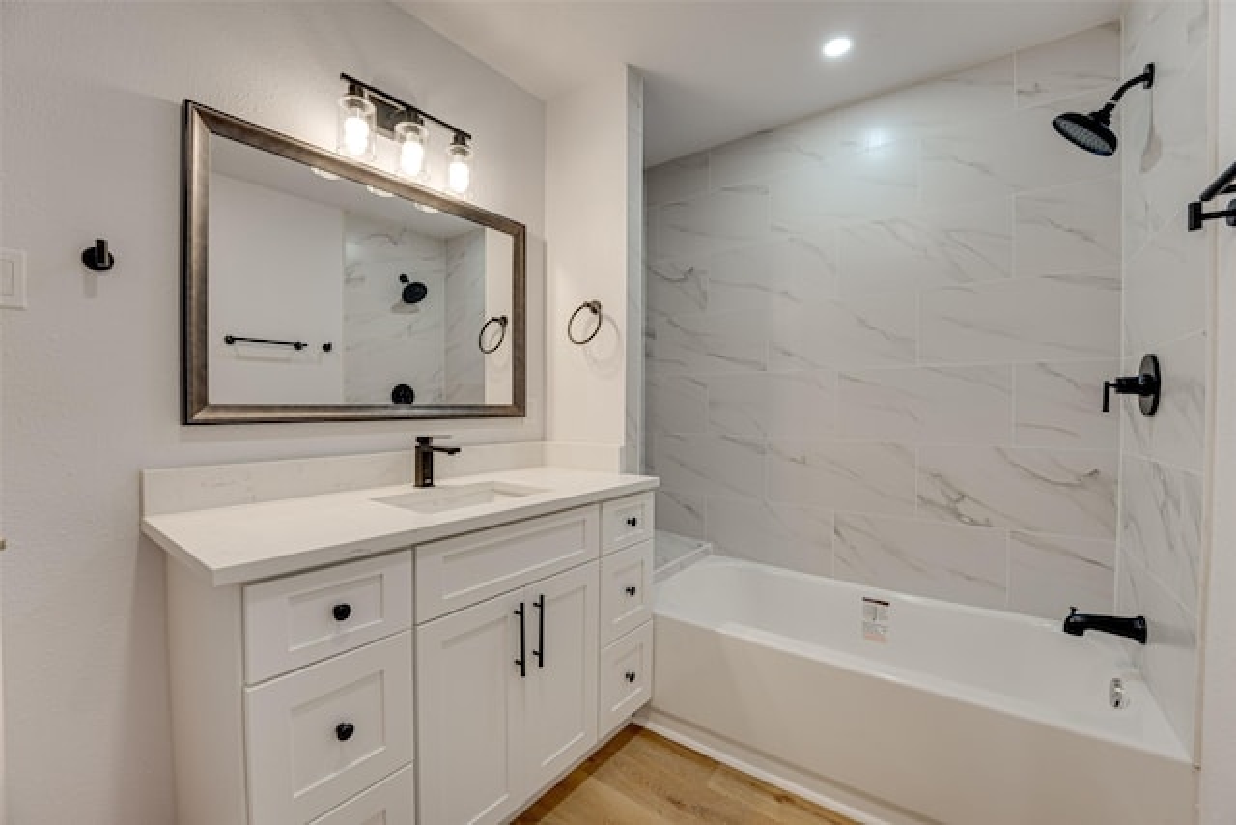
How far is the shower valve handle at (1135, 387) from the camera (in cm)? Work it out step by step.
Opposite edges: (1149, 353), (1149, 417)
True size ≈ 17.7 cm
Size in the image = 417 - 353 = 64 px
Focal length ≈ 520 px
Depth = focal length * true size / size in the image = 520 * 17.7 / 64 = 143.8 cm
